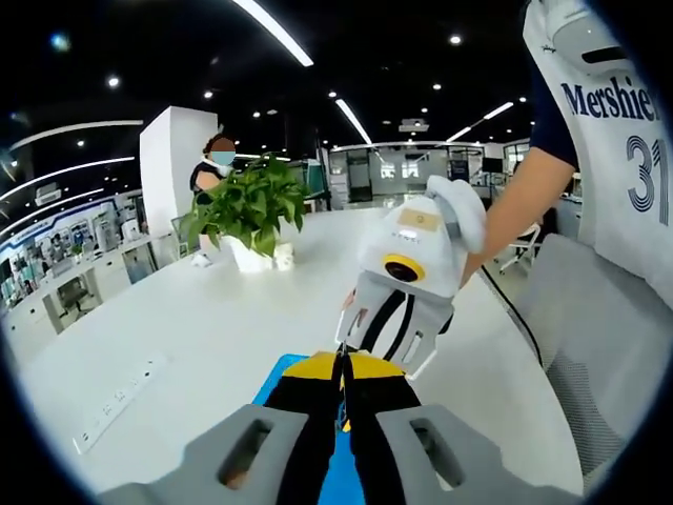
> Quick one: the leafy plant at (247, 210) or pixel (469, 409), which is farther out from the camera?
The leafy plant at (247, 210) sits farther back.
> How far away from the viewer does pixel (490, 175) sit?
Close to 3935 mm.
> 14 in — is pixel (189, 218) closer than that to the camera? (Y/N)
N
